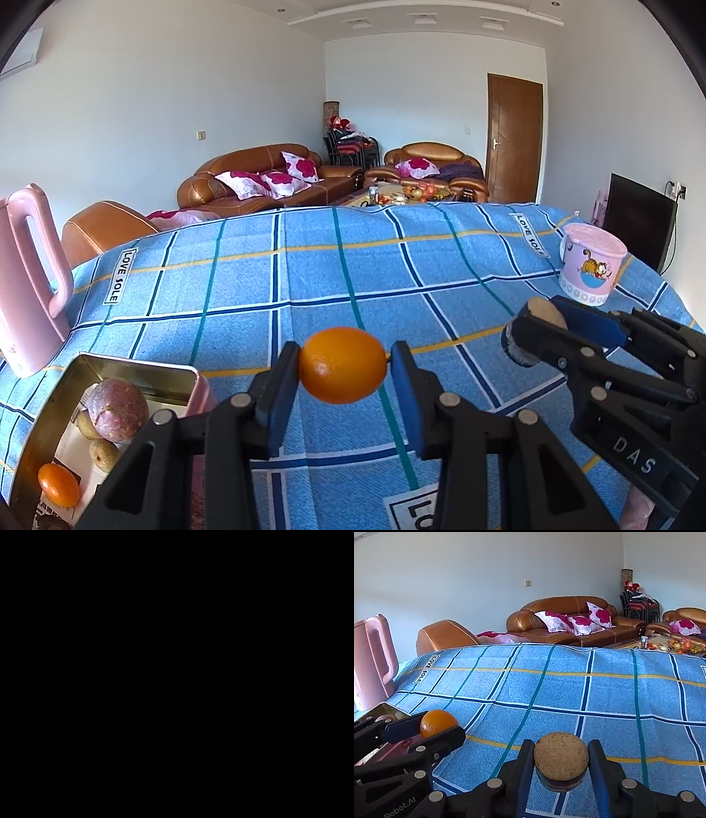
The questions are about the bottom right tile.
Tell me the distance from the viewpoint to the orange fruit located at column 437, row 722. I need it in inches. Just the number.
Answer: 6.0
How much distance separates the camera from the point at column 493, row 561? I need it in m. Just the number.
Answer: 2.278
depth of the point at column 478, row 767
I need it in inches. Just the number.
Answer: 7.9
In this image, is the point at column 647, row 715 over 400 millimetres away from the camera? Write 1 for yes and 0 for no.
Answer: 0
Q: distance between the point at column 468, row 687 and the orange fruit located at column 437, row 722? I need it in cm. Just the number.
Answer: 21.3
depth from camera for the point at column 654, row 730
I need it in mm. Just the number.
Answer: 203
